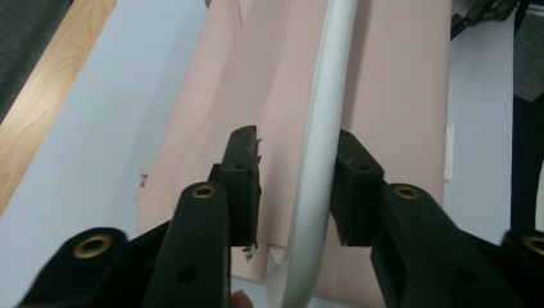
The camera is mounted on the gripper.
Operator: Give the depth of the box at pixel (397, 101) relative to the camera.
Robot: 15.4 cm
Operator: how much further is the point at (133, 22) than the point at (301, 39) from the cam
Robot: 18.7 cm
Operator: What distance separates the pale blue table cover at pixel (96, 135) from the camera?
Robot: 31.3 cm
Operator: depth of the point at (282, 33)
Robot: 17.2 cm
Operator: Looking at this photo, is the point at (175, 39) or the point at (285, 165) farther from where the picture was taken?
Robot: the point at (175, 39)
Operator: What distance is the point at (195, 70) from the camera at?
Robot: 18.1 cm
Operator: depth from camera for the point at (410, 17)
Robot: 17.0 cm
